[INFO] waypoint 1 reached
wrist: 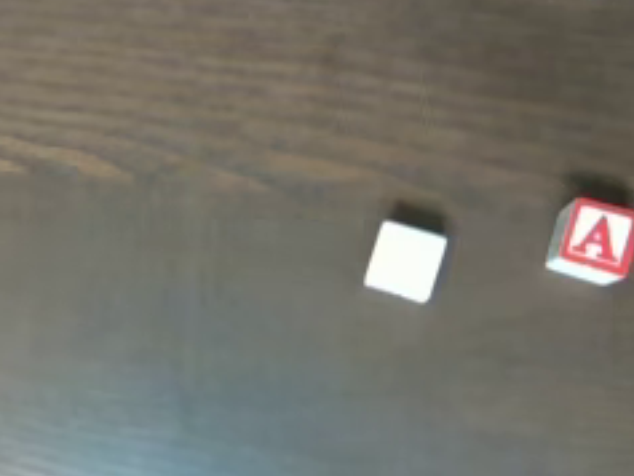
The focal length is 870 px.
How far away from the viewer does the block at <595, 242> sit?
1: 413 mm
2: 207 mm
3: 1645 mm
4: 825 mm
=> 1
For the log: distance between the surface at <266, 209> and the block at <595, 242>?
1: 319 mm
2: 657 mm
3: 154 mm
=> 3
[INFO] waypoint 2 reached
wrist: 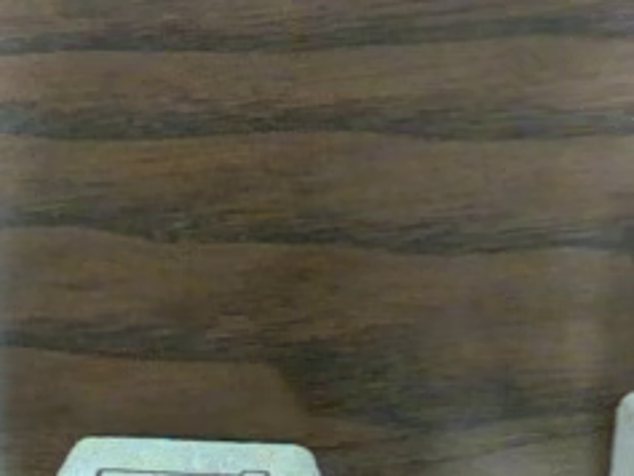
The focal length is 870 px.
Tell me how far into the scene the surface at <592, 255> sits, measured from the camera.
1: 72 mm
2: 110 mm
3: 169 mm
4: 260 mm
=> 2
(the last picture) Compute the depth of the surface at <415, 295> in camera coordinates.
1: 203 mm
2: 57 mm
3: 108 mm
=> 3
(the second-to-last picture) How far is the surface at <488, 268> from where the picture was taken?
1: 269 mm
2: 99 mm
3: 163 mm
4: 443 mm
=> 4
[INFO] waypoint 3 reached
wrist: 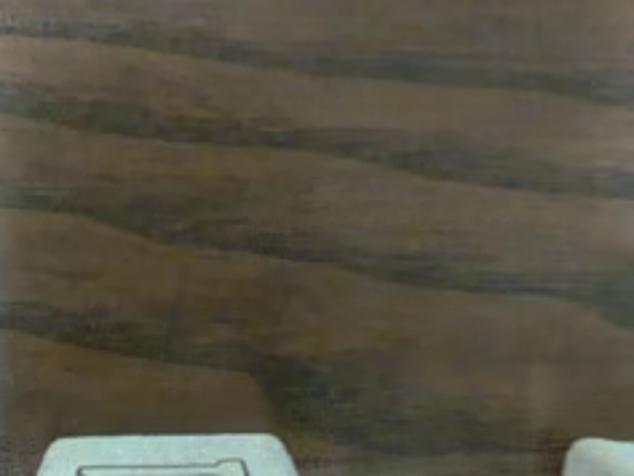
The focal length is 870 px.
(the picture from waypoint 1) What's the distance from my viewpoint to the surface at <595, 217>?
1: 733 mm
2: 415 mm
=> 2
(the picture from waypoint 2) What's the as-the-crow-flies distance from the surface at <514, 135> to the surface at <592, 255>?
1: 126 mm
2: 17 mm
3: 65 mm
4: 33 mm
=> 2
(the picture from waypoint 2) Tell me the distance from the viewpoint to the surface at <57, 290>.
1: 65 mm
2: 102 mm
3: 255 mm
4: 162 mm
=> 2
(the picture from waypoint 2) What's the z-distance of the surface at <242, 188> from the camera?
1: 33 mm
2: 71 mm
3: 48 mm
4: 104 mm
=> 4
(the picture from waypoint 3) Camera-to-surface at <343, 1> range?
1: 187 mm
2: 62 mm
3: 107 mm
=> 3
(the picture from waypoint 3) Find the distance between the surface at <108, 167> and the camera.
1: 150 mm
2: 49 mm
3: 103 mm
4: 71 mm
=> 3
